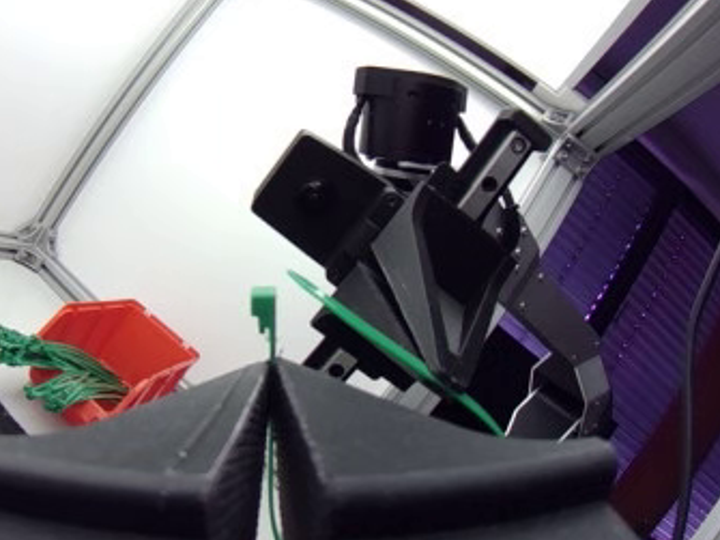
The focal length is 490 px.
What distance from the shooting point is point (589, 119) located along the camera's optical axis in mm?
655

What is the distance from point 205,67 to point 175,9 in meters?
0.138

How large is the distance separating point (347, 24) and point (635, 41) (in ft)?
4.744

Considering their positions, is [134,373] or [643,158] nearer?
[134,373]

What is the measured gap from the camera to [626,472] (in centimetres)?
201.6

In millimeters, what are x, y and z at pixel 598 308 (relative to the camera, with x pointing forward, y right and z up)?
(2501, 1346, -228)

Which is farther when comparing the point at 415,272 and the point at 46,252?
the point at 46,252

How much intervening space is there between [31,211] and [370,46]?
28.35 inches

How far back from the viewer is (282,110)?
0.820m

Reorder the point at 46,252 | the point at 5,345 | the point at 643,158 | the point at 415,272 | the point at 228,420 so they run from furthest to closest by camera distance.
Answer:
the point at 643,158 → the point at 46,252 → the point at 5,345 → the point at 415,272 → the point at 228,420

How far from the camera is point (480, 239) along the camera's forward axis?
0.180 meters

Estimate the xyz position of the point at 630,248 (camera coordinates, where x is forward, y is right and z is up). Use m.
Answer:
(2.521, 1.584, 0.096)

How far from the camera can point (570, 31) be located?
0.570 metres

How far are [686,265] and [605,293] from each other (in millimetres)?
538

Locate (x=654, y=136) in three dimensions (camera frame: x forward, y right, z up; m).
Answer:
(2.218, 1.622, 0.665)

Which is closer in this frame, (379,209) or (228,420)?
(228,420)

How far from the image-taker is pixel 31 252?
769mm

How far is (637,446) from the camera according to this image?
2.300 meters

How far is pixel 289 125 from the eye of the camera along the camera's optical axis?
2.687 ft

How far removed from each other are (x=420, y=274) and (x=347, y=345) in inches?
2.78

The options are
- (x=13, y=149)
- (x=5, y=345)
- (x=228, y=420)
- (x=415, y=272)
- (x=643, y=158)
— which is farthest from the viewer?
(x=643, y=158)

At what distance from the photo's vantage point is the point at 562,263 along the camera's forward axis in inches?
100.46

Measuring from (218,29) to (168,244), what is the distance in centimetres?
42.8
